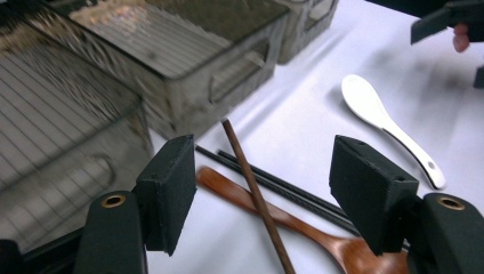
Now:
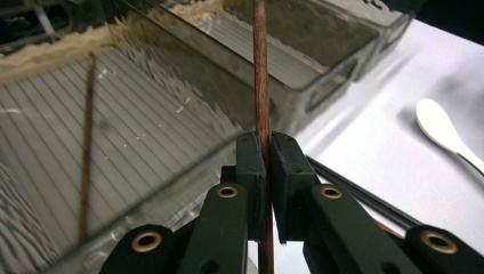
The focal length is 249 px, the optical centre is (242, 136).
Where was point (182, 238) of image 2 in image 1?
on the gripper
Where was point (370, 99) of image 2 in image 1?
[298, 81]
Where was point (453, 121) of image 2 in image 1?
[384, 95]
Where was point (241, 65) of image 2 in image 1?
[120, 57]
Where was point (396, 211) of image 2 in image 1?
[316, 199]
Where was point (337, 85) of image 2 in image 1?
[252, 69]
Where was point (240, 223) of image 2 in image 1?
on the gripper
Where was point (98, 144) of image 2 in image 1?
out of view
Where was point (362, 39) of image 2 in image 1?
[277, 17]
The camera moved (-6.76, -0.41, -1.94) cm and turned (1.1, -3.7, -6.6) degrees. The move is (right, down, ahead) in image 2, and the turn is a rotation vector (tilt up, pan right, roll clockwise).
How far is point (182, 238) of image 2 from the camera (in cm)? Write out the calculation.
Match in image 1: it moves with the camera, so can't triangulate
Estimated depth: about 6.1 cm
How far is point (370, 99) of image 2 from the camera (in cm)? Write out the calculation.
Match in image 1: (298, 81)
Lens distortion: small
With the camera's turn undone = (298, 81) rotated by (-1.1, 3.7, 6.6) degrees = (321, 93)
Parallax in x = 321 - 370 = -49 px
Pixels from centre = 321 - 242 = 79 px
Depth = (focal length * move right - pixels from centre * move ahead) / parallax = (249 * (-6.76) - 79 * (-1.94)) / (-49) = (-1683.24 - (-153.26)) / (-49) = -1529.98 / (-49) = 31.2 cm
